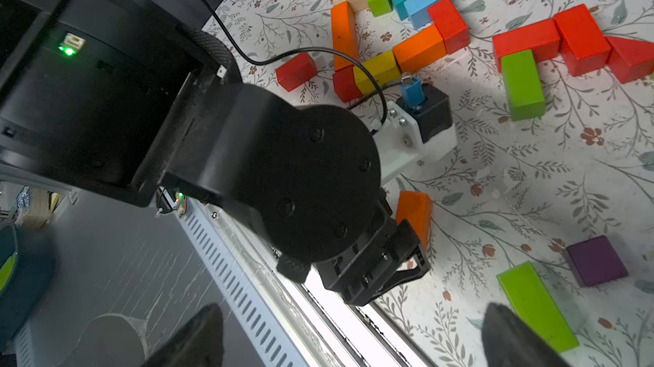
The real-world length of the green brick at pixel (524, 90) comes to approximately 65 mm.
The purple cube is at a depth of 235 mm.
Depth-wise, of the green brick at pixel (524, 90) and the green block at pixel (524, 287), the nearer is the green block.
